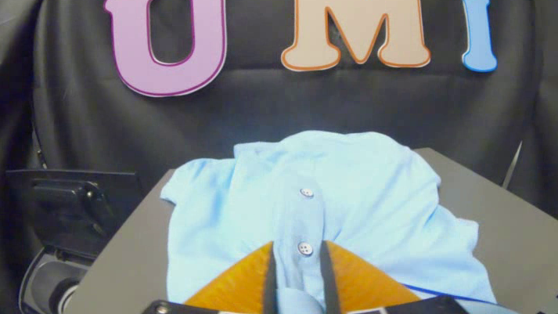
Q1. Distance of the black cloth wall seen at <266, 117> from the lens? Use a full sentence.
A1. The estimated depth of the black cloth wall seen at <266, 117> from the camera is 0.507m.

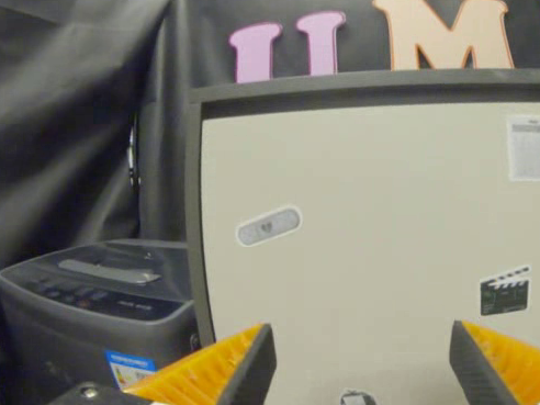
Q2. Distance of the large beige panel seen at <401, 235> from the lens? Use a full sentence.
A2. The estimated depth of the large beige panel seen at <401, 235> from the camera is 0.203m.

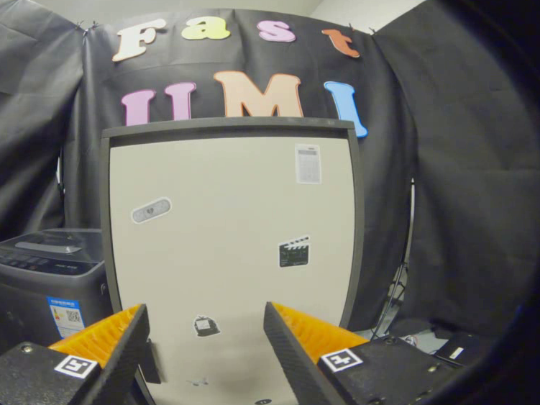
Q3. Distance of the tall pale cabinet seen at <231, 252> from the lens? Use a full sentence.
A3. The estimated depth of the tall pale cabinet seen at <231, 252> from the camera is 0.212m.

